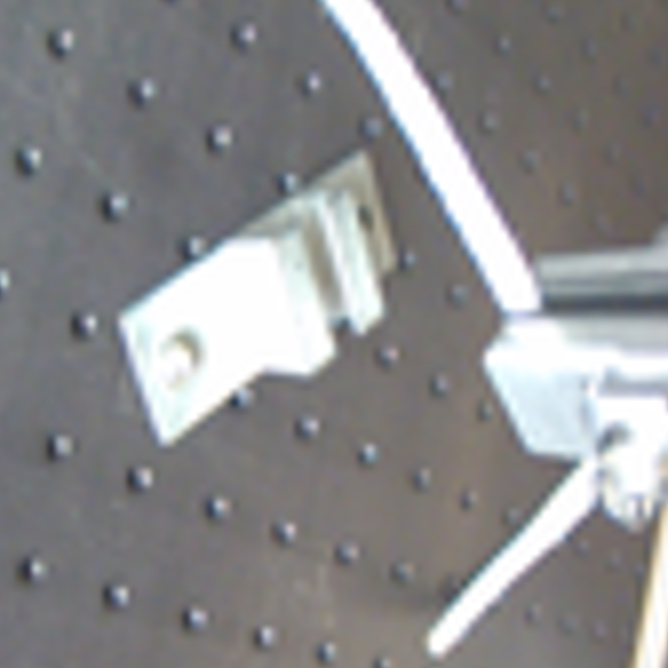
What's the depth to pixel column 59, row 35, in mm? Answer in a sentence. The camera is separated from pixel column 59, row 35 by 205 mm.
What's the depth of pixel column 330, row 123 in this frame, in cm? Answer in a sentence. From the lens, pixel column 330, row 123 is about 25.5 cm away.
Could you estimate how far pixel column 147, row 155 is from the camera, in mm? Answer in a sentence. The z-distance from the camera to pixel column 147, row 155 is 221 mm.
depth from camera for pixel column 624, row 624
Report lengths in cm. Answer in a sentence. Looking through the camera, pixel column 624, row 624 is about 35.9 cm away.
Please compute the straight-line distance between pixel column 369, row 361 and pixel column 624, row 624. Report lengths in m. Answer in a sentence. The real-world distance between pixel column 369, row 361 and pixel column 624, row 624 is approximately 0.177 m.
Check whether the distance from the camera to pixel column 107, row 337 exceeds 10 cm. yes
